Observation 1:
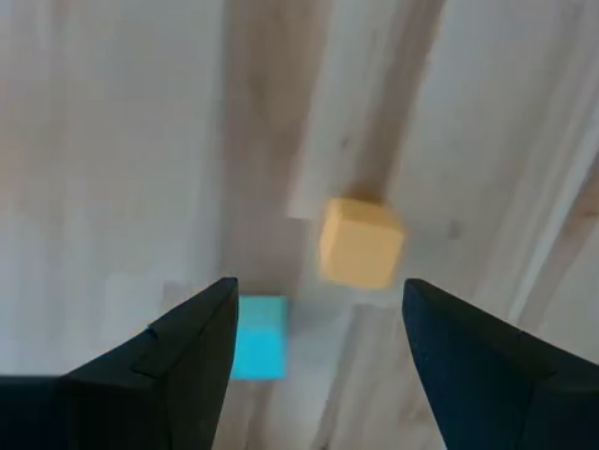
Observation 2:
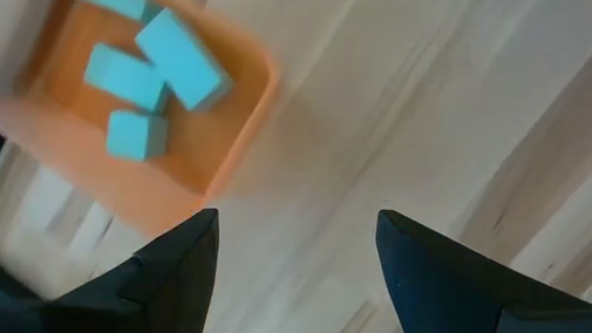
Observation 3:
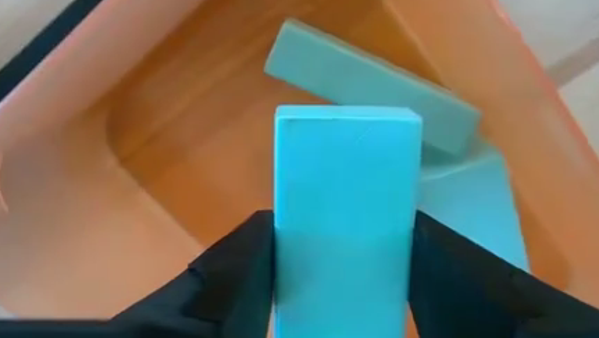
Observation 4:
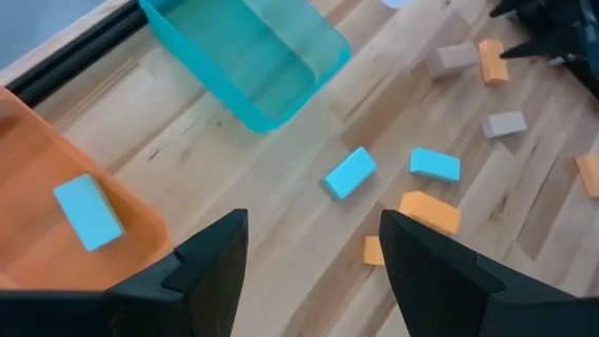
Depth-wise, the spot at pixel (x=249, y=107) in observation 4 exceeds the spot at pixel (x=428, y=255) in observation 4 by 23.2 cm.
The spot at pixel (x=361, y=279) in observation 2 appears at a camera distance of 27.1 cm.
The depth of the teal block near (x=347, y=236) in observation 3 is 9.5 cm.
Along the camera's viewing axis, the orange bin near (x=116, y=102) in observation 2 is 27.9 cm out.
